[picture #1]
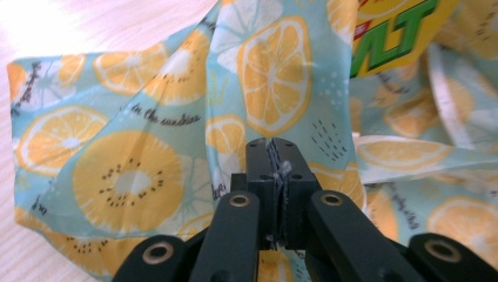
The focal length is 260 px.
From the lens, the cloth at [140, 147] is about 136 millimeters away.
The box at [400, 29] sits 134 millimeters from the camera.
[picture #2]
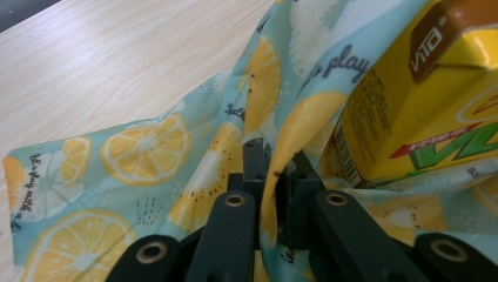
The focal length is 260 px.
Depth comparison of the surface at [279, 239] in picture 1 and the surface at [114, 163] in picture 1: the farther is the surface at [114, 163] in picture 1.
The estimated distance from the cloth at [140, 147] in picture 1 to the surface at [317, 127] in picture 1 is 92 millimeters.
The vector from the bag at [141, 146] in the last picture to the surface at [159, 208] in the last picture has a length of 41 millimeters.
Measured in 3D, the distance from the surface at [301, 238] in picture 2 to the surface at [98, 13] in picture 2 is 314 millimeters.
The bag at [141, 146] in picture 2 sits 161 millimeters from the camera.
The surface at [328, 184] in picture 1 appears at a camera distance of 119 millimeters.
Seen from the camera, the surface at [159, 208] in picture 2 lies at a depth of 153 millimeters.
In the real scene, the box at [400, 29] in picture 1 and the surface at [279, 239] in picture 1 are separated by 125 millimeters, point to point.
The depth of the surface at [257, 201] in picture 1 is 70 millimeters.
